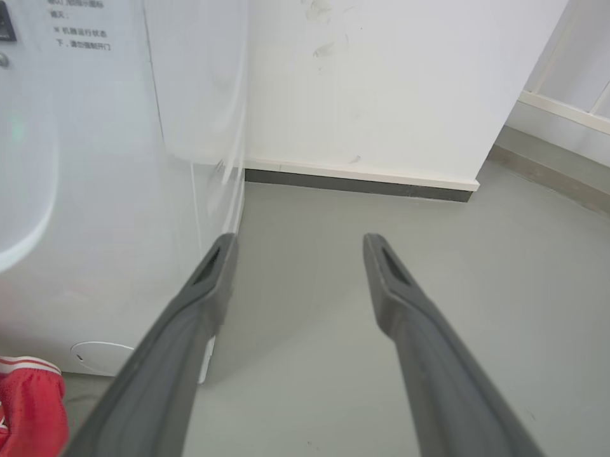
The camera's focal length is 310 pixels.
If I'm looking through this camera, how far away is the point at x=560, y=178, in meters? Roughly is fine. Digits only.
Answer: 1.10
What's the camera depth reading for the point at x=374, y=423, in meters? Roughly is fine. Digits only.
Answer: 0.47
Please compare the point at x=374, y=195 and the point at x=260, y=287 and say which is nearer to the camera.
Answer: point at x=260, y=287
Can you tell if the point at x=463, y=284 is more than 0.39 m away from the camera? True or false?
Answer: True.
